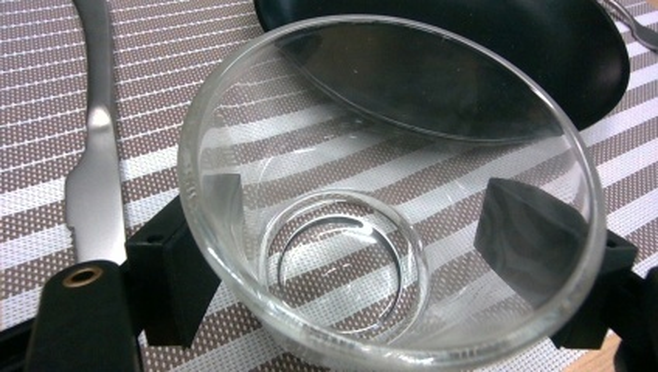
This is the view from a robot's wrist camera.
Tell me the distance from the viewpoint to the table knife seen at (95, 155).
5.8 inches, roughly.

From this vantage point, how far off is point (98, 174)?
About 5.6 inches.

checking depth order, point (584, 39) or point (86, 48) nearer the camera?
Point (86, 48) is closer.

What depth would a depth sensor at the camera report for point (93, 92)?
The camera is 6.3 inches from point (93, 92).

Find the distance between point (317, 301) and the camera.
Depth: 4.6 inches.

How far into the scene is point (44, 183), counting from the camera?
5.6 inches from the camera.

Could you tell me how far apart point (98, 174) and point (44, 183) really are?
0.9 inches or so.

Now find how far point (86, 48) is from the table knife seen at (95, 155).
Best guess: 2.9 inches.

